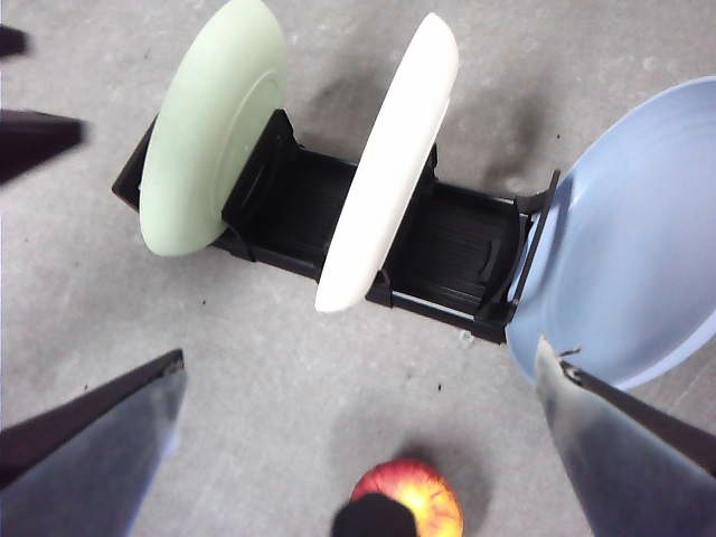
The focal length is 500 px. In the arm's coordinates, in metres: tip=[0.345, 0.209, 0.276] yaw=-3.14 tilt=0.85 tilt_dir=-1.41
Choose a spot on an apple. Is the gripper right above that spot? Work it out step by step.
Apple: pixel (425, 493)
Going straight down, the gripper lands at: (425, 463)
Gap right in the image ≈ 0.002 m
Gap up in the image ≈ -0.022 m
Image right, in the arm's axes = (cos(yaw), sin(yaw)) = (cos(-3.14), sin(-3.14)) = (-1.000, -0.002)
Image up, in the arm's axes = (-sin(yaw), cos(yaw)) = (0.002, -1.000)
Move = gap right × image right + gap up × image up = 0.002 × (-1.000, -0.002) + (-0.022) × (0.002, -1.000) = (-0.002, 0.022) m
Goal = tip + move = (0.345, 0.209) + (-0.002, 0.022) = (0.343, 0.231) m
Distance to move = √((-0.002)² + 0.022²) = 0.022 m
Lined up (within 0.02 m)? 0.022 ≥ 0.02, so no
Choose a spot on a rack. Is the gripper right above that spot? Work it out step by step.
Rack: pixel (301, 212)
Going straight down, the gripper lands at: (425, 463)
Gap right in the image ≈ -0.101 m
Gap up in the image ≈ 0.205 m
Image right, in the arm's axes = (cos(yaw), sin(yaw)) = (cos(-3.14), sin(-3.14)) = (-1.000, -0.002)
Image up, in the arm's axes = (-sin(yaw), cos(yaw)) = (0.002, -1.000)
Move = gap right × image right + gap up × image up = -0.101 × (-1.000, -0.002) + 0.205 × (0.002, -1.000) = (0.101, -0.205) m
Goal = tip + move = (0.345, 0.209) + (0.101, -0.205) = (0.446, 0.004) m
Distance to move = √(0.101² + (-0.205)²) = 0.229 m
Lined up (within 0.02 m)? 0.229 ≥ 0.02, so no
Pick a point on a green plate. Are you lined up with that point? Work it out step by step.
Green plate: pixel (212, 123)
Going straight down, the gripper lands at: (425, 463)
Gap right in the image ≈ -0.114 m
Gap up in the image ≈ 0.178 m
Image right, in the arm's axes = (cos(yaw), sin(yaw)) = (cos(-3.14), sin(-3.14)) = (-1.000, -0.002)
Image up, in the arm's axes = (-sin(yaw), cos(yaw)) = (0.002, -1.000)
Move = gap right × image right + gap up × image up = -0.114 × (-1.000, -0.002) + 0.178 × (0.002, -1.000) = (0.114, -0.178) m
Goal = tip + move = (0.345, 0.209) + (0.114, -0.178) = (0.459, 0.031) m
Distance to move = √(0.114² + (-0.178)²) = 0.211 m
Lined up (within 0.02 m)? 0.211 ≥ 0.02, so no
